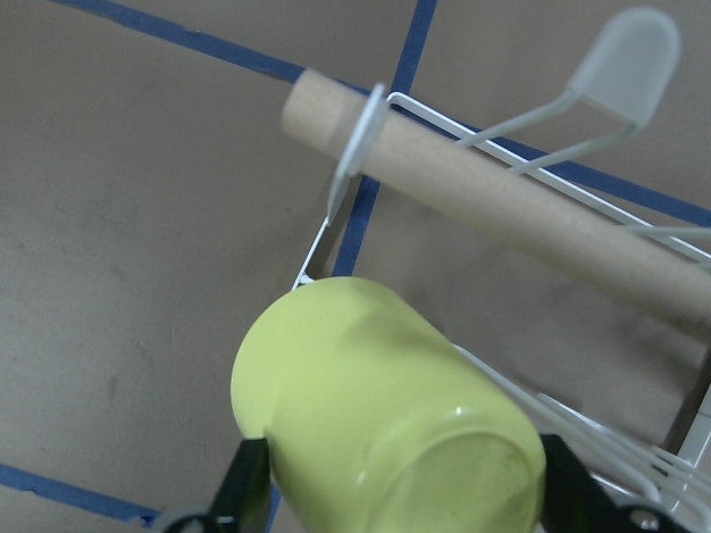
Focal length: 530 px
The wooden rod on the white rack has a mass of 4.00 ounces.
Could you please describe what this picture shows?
A smooth yellow-green object is held between dark gripper fingers near a white wire rack with a wooden rod across it, above a grey-brown surface marked with blue lines.

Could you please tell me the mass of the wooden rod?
4.00 ounces

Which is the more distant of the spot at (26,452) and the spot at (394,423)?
The spot at (26,452)

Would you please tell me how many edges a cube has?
A cube has twelve edges.

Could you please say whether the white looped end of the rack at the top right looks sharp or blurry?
It looks blurry and out of focus.

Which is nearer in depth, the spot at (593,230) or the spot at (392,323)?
The spot at (593,230)

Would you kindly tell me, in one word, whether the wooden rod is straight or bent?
Straight

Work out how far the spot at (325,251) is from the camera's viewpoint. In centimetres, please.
27.0 centimetres

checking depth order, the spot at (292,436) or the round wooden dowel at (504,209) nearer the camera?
The round wooden dowel at (504,209)

